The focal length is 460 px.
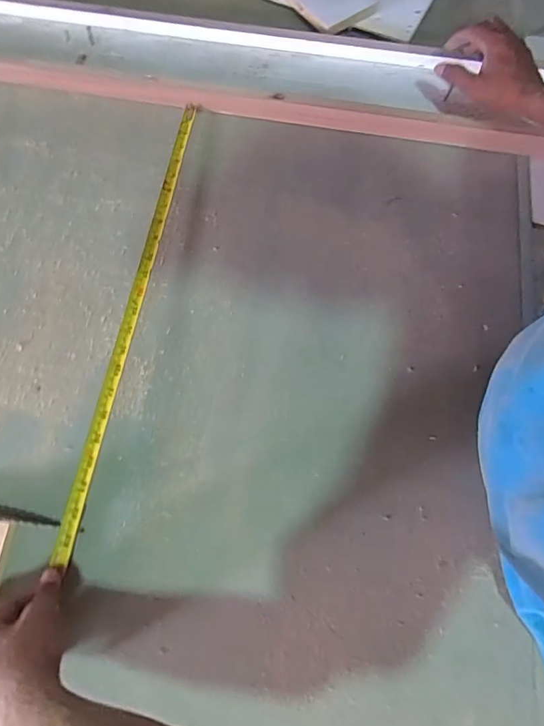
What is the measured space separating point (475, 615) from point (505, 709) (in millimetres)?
72

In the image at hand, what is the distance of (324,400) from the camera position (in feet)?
1.82

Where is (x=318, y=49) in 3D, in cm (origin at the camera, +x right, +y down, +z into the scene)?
(7.3, -49.0, 63.0)

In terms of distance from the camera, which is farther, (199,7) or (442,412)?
(199,7)

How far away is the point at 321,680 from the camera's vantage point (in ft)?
1.68

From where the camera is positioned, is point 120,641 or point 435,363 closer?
point 120,641

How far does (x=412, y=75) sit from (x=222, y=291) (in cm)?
45.3

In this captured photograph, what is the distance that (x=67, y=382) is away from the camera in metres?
0.56

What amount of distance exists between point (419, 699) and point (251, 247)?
0.51 m

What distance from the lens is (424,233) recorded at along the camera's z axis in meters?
0.61

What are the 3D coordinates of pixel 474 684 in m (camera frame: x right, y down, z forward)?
(0.191, 0.294, 0.514)

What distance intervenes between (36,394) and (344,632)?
1.383 ft

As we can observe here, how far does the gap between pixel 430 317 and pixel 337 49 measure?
17.06 inches

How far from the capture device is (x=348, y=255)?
0.60 meters

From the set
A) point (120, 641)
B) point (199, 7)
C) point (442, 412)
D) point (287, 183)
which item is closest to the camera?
point (120, 641)

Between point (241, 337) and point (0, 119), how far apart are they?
1.693ft

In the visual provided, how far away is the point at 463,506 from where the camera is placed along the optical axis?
545 mm

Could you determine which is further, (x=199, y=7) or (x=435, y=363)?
(x=199, y=7)

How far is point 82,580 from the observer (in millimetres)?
518

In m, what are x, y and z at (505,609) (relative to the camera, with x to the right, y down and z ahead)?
(0.232, 0.235, 0.526)

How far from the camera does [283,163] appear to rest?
0.63 m

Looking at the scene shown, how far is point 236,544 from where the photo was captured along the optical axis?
0.53 m

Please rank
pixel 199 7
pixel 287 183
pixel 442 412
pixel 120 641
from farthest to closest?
1. pixel 199 7
2. pixel 287 183
3. pixel 442 412
4. pixel 120 641
